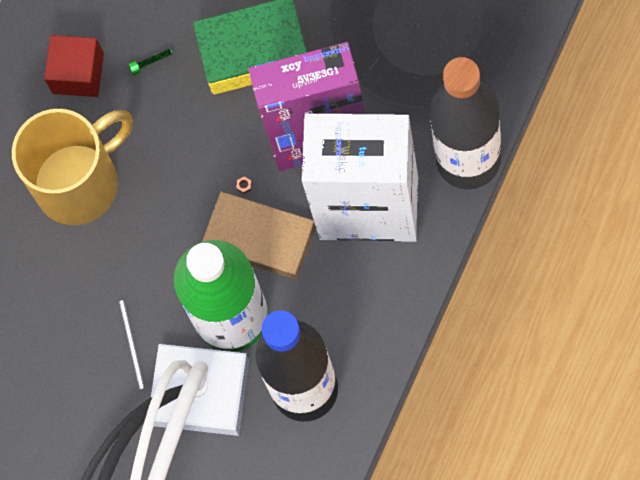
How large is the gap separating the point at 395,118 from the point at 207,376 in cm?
30.0

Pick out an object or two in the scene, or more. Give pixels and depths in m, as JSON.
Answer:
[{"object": "bottle", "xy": [296, 367], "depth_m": 2.089}, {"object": "mug", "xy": [69, 163], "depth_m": 2.326}]

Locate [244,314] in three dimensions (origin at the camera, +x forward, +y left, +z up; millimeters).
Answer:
(2172, 65, -64)

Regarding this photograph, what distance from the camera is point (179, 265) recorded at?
7.046 ft

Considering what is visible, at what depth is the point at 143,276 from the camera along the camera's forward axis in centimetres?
229.5

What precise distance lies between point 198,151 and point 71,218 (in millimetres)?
134

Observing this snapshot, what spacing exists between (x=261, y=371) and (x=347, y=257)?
0.21m

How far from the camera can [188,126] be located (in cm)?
233.0

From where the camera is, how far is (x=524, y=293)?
10.034ft

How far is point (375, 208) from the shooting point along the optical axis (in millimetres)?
2184

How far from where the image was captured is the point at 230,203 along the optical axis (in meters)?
2.29

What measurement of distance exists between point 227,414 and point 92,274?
0.630 feet

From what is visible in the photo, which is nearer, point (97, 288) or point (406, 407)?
point (97, 288)

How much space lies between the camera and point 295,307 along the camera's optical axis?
89.58 inches

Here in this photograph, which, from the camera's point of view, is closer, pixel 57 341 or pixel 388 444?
pixel 57 341

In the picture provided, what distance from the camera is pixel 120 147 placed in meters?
2.33

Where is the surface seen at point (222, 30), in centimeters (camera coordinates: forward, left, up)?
(231.3, 9.0, 19.3)

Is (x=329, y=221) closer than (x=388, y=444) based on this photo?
Yes
